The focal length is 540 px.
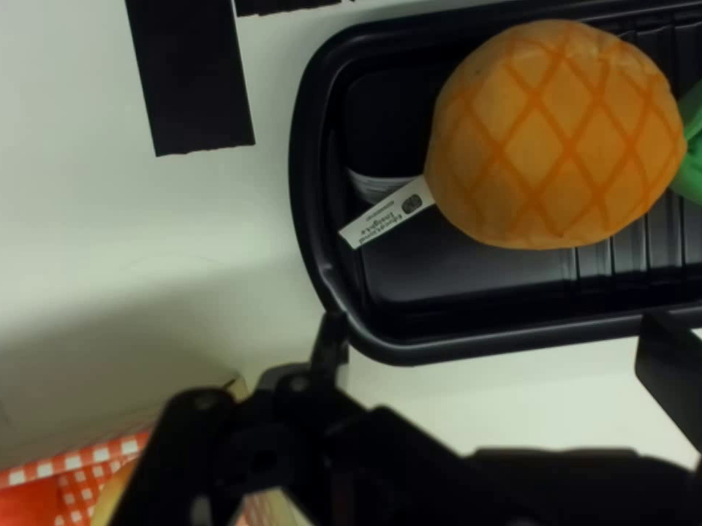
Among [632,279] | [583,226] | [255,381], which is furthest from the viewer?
[255,381]

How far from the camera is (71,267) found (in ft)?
0.943

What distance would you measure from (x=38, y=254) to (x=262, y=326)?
12.0cm

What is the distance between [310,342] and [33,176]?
16.2cm

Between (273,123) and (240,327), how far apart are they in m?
0.107

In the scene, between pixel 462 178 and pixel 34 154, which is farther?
pixel 34 154

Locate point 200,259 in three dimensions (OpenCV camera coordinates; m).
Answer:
(-0.077, -0.002, 0.281)

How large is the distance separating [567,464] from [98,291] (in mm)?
261

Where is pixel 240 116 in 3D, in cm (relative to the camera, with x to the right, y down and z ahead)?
(-5.4, -7.2, 26.6)

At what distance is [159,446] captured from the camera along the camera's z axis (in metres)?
0.097

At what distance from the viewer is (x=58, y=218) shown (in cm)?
28.3

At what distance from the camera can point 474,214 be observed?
19.2 cm

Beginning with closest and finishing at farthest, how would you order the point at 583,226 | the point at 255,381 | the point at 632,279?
the point at 583,226 → the point at 632,279 → the point at 255,381

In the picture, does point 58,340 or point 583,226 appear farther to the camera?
point 58,340

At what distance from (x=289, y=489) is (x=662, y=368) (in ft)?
0.333

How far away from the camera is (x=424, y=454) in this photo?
0.086 m

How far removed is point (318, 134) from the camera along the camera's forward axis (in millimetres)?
237

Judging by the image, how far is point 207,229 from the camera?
0.913 ft

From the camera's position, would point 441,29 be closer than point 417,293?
Yes

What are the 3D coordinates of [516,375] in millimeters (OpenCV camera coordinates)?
(89, 61, 282)

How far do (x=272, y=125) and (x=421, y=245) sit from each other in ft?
0.309

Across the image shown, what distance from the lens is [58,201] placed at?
0.282 m

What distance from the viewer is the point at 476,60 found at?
0.613ft
